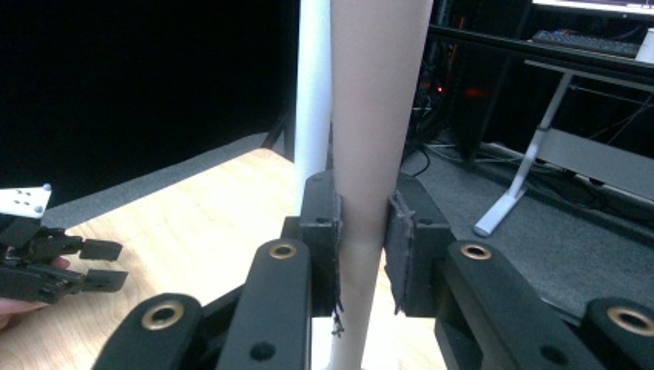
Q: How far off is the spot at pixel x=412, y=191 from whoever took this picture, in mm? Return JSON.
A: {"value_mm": 90}
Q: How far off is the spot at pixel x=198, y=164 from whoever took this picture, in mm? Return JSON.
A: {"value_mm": 1672}
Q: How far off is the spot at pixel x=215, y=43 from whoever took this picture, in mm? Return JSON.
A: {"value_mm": 1481}
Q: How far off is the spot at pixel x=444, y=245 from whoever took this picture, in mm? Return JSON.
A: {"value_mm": 76}
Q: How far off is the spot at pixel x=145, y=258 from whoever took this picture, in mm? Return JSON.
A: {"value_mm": 459}
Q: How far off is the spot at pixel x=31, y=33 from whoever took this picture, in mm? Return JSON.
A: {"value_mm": 1034}
